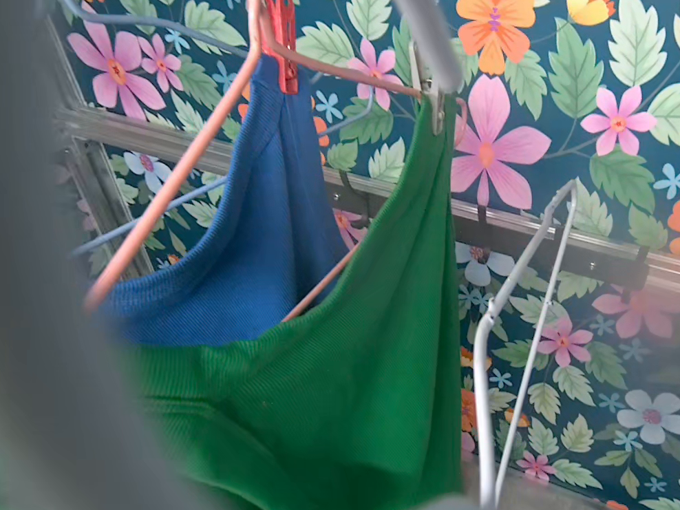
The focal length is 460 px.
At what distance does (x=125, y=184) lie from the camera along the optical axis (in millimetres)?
813

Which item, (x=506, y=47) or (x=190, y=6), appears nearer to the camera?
(x=506, y=47)

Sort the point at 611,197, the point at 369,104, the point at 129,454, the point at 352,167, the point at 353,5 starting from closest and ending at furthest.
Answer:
the point at 129,454 < the point at 611,197 < the point at 353,5 < the point at 369,104 < the point at 352,167

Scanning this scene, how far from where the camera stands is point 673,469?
1.625 ft

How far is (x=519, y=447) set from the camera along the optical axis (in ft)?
2.07

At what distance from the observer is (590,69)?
0.36 metres

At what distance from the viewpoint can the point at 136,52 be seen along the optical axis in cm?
66.0

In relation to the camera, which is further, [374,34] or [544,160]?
[374,34]

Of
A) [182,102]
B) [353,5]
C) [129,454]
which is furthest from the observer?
[182,102]

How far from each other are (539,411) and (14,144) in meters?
0.64

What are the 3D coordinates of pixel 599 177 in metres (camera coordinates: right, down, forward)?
(0.245, -0.071, 0.399)

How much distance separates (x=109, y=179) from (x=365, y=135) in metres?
0.47

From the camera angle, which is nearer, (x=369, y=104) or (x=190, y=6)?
(x=369, y=104)

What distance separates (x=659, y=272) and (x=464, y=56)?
0.893 ft

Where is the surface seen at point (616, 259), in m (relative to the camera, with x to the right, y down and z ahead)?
(0.274, 0.002, 0.410)

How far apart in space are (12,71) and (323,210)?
1.051 ft

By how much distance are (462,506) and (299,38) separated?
1.663 ft

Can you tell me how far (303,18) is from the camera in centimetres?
50.5

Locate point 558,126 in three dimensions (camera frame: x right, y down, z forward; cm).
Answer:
(20.3, -11.3, 40.3)

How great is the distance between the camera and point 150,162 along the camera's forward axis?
2.468 ft

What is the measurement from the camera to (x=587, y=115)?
38.2cm

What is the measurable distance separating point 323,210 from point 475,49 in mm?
200

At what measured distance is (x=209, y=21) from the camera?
573 mm
